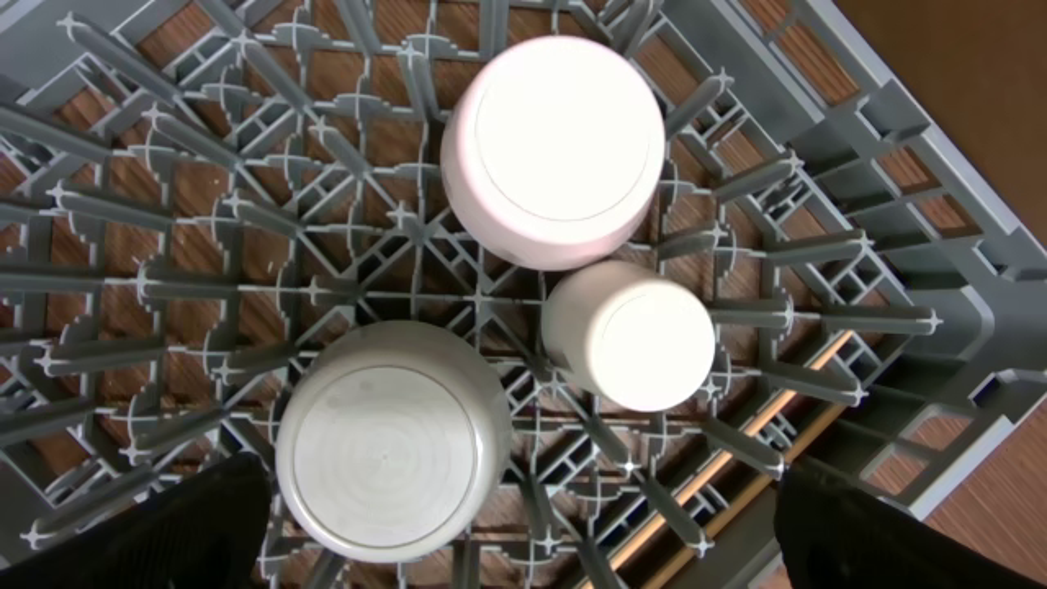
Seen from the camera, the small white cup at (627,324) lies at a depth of 22.3 centimetres.
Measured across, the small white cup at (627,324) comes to 5.5 centimetres.
